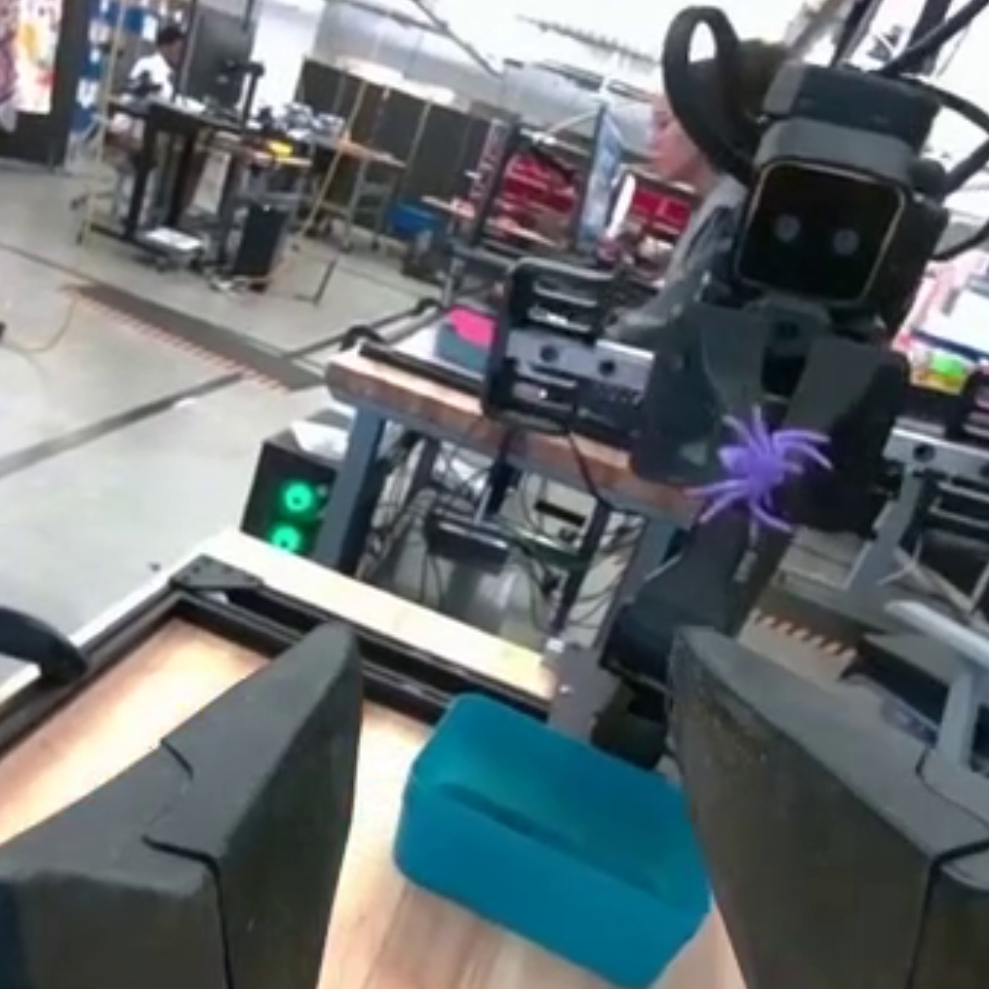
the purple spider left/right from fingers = Right by 7.6 centimeters
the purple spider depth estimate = 25.0 centimeters
